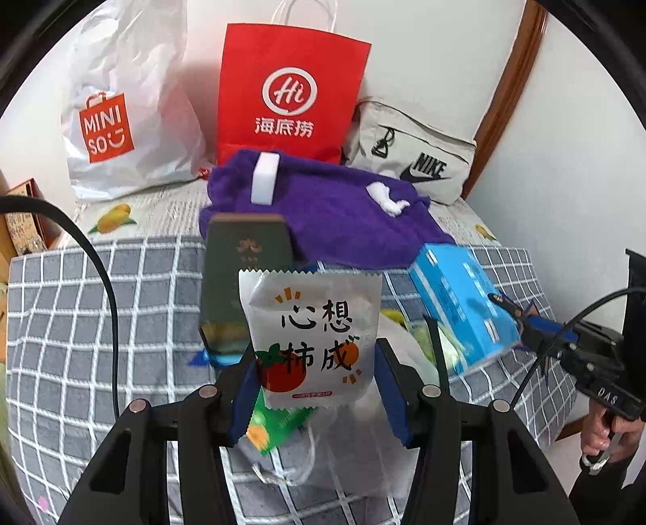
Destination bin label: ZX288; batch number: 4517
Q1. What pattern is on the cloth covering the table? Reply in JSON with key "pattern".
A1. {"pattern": "checked"}

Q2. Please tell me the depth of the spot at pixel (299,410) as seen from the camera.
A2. Looks like 16.1 centimetres.

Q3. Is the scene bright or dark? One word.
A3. Bright

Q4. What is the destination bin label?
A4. The destination bin label is ZX288.

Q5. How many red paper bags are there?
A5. Just one

